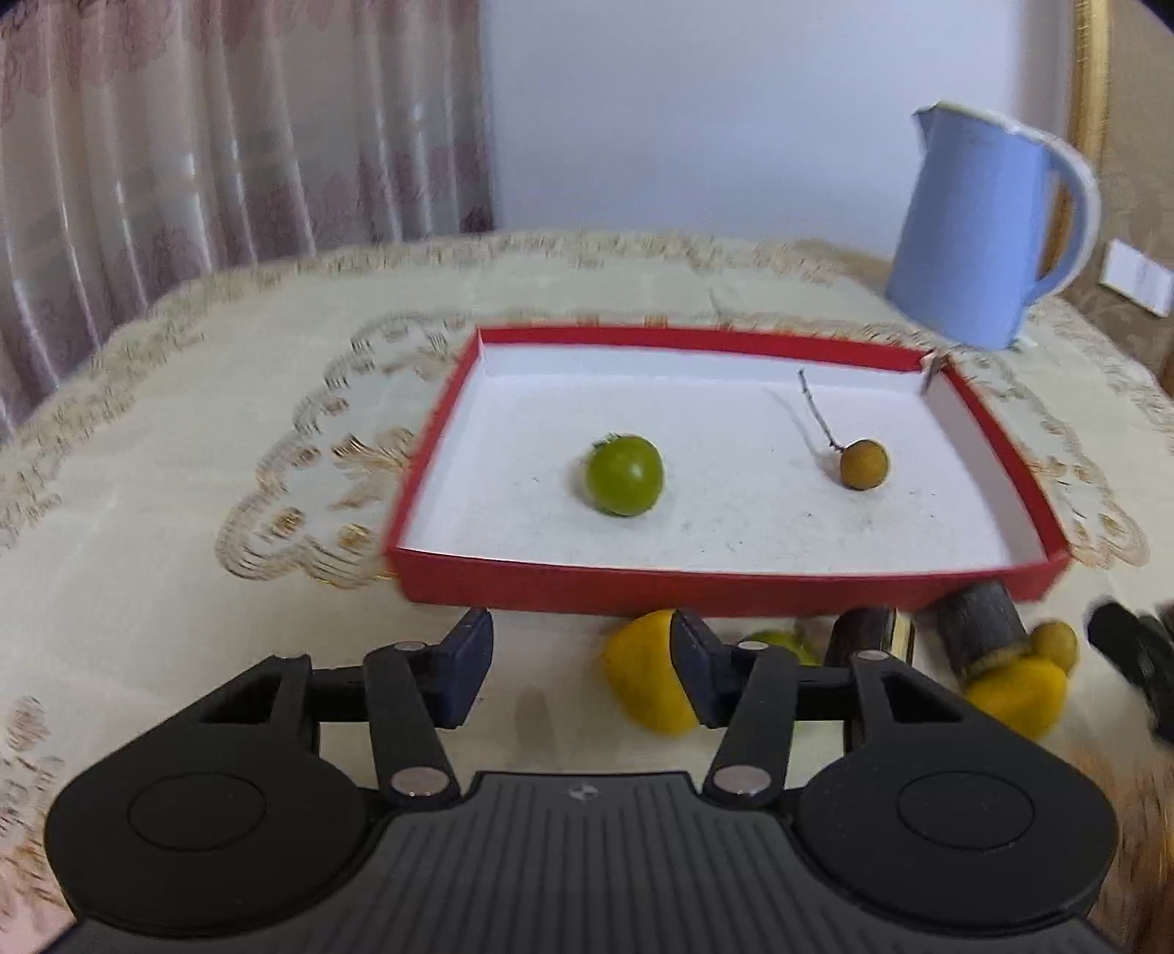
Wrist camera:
If a sideways scanning beam hits the small brown fruit near (864, 464) after the green fruit near (624, 474), is it travelling toward the left or right?
right
If a box is put right beside the small brown fruit near (864, 464) on its left-hand side in the picture, is it horizontally closer to the green fruit near (624, 474) than the small brown fruit near (864, 464) is?
yes
Should a claim that the red tray near (704, 586) takes up more space than the green fruit near (624, 474) be corrected?
no
